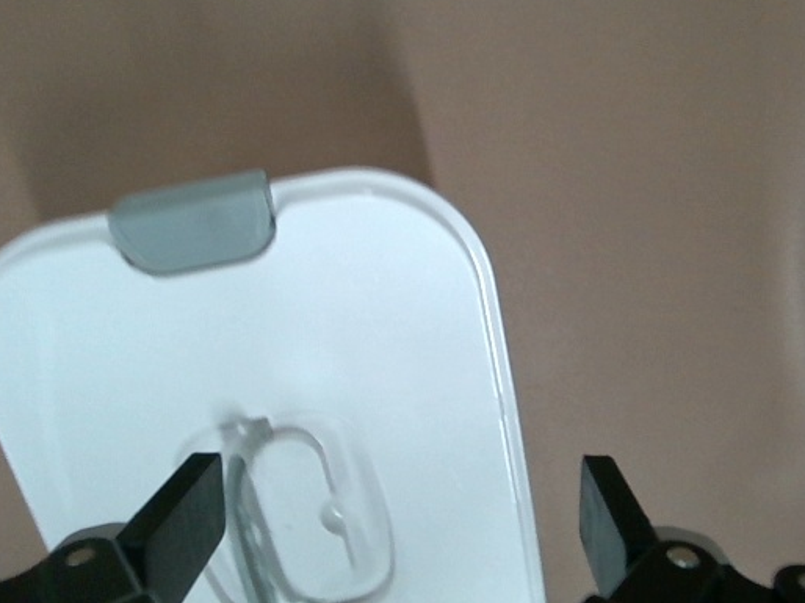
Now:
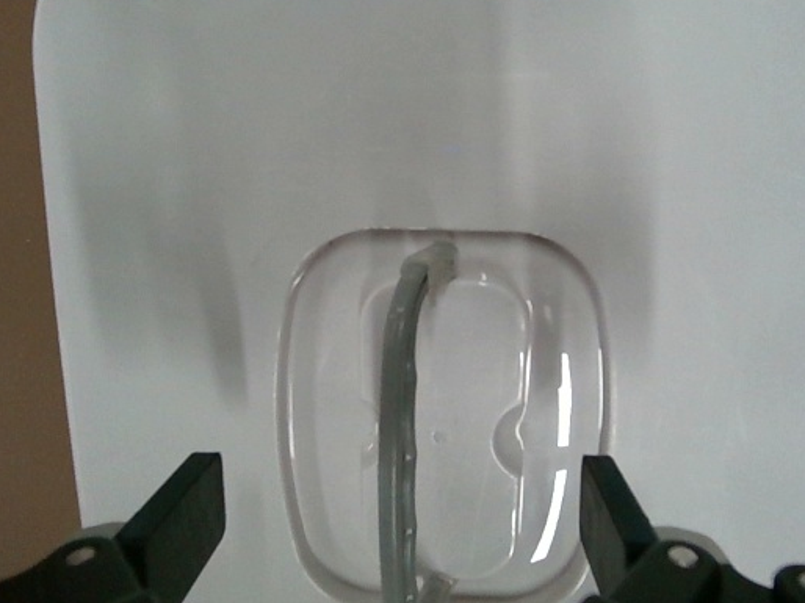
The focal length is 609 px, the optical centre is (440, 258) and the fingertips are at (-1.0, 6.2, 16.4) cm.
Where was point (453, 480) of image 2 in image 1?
[303, 546]
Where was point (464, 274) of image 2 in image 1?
[274, 438]
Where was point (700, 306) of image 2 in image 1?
[414, 423]
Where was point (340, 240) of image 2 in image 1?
[198, 435]
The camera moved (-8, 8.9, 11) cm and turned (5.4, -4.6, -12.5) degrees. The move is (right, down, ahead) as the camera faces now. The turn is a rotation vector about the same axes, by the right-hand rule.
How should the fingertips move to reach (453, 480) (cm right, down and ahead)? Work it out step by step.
Match in image 1: (303, 546)
Lens distortion: small
Corrected for the turn = (303, 546) rotated by (-5.4, 4.6, 12.5) degrees = (281, 580)
Disparity in x = 281 - 453 = -172 px
Pixels from centre = 281 - 440 = -159 px
Depth = (focal length * move right - pixels from centre * move ahead) / disparity = (609 * (-8) - (-159) * 11) / (-172) = (-4872 - (-1749)) / (-172) = -3123 / (-172) = 18.2 cm
Right of the camera = (x - centre x) * depth / focal length = (453 - 440) * 18.2 / 609 = 0.4 cm
Down from the camera = (y - centre y) * depth / focal length = (480 - 258) * 18.2 / 609 = 6.6 cm
Offset = (right, down, depth) - fingertips = (0.4, 6.6, 18.2) - (-1.0, 6.2, 16.4) = (1.4, 0.4, 1.8) cm
If I closed now, would that point be between the fingertips? no
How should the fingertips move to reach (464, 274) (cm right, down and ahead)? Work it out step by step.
Match in image 1: (274, 438)
Lens distortion: small
Corrected for the turn = (274, 438) rotated by (-5.4, 4.6, 12.5) degrees = (280, 461)
Disparity in y = 461 - 274 = 187 px
Pixels from centre = 461 - 258 = 203 px
Depth = (focal length * move down - pixels from centre * move ahead) / disparity = (609 * 8.9 - 203 * 11) / 187 = (5420.1 - 2233) / 187 = 3187.1 / 187 = 17.0 cm
Right of the camera = (x - centre x) * depth / focal length = (464 - 440) * 17.0 / 609 = 0.7 cm
Down from the camera = (y - centre y) * depth / focal length = (274 - 258) * 17.0 / 609 = 0.4 cm
Offset = (right, down, depth) - fingertips = (0.7, 0.4, 17.0) - (-1.0, 6.2, 16.4) = (1.7, -5.8, 0.6) cm
If I closed now, would that point be between the fingertips? no
